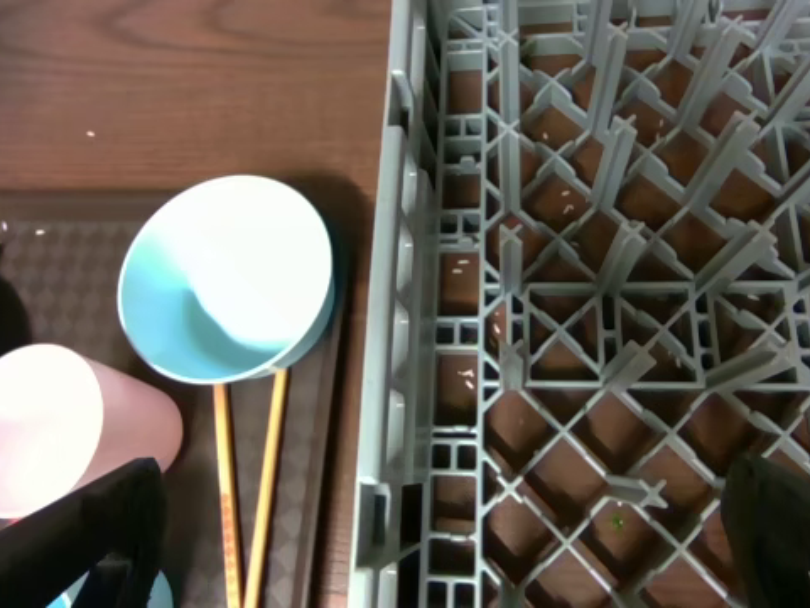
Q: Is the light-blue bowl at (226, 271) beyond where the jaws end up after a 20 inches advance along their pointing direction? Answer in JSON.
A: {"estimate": false}
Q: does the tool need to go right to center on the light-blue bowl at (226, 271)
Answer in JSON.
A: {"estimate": false}
